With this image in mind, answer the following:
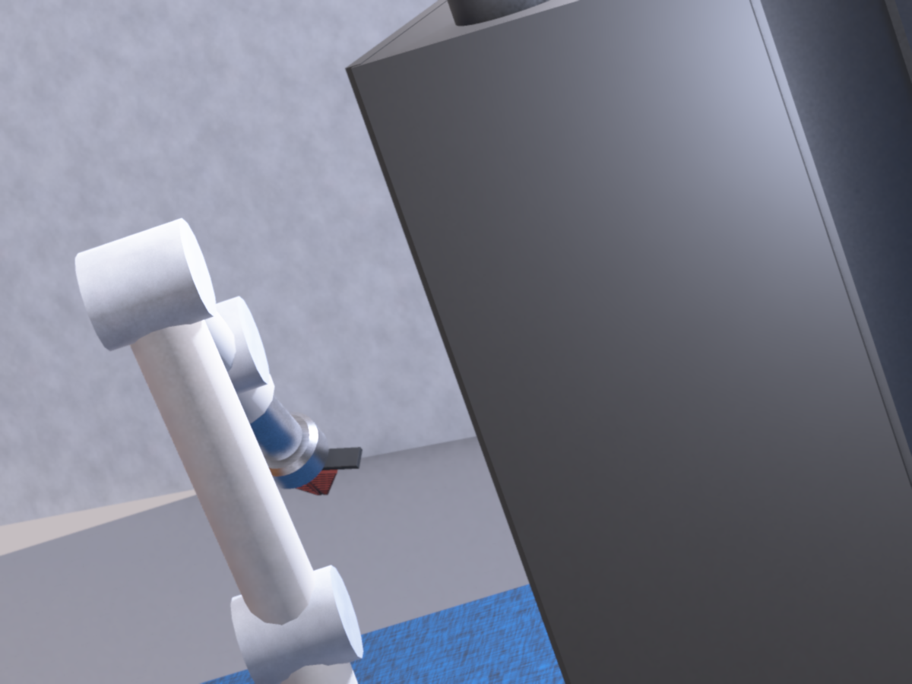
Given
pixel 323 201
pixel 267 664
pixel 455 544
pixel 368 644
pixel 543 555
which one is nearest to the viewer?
pixel 543 555

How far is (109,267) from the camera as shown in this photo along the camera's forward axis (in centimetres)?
271.0

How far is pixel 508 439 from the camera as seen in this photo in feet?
7.66

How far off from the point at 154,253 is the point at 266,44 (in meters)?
4.35

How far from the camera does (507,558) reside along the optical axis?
20.399 feet

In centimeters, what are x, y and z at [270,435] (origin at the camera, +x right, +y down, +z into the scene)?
(-15.7, 7.9, 313.1)

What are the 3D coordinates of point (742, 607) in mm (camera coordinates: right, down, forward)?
(180, 167, 2321)

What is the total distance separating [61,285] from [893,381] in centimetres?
532.6

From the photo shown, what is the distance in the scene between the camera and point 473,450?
7.01 m

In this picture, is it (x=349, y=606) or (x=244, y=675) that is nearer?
(x=349, y=606)

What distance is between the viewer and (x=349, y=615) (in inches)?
114.13

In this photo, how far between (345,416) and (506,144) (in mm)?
4990

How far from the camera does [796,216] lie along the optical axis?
2.23 metres

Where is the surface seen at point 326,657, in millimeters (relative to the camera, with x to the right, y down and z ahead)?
(-100, 244, 2865)

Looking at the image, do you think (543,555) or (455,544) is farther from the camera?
(455,544)

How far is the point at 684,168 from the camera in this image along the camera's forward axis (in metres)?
2.24

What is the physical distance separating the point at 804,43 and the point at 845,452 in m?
0.25

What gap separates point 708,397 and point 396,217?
4755 millimetres

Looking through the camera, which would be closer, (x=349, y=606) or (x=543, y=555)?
(x=543, y=555)

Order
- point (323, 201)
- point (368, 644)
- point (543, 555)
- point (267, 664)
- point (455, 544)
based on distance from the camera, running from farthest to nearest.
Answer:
point (323, 201) → point (455, 544) → point (368, 644) → point (267, 664) → point (543, 555)

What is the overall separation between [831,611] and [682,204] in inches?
10.80

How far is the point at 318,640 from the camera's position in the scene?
9.368 feet

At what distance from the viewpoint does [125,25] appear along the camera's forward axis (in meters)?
7.17
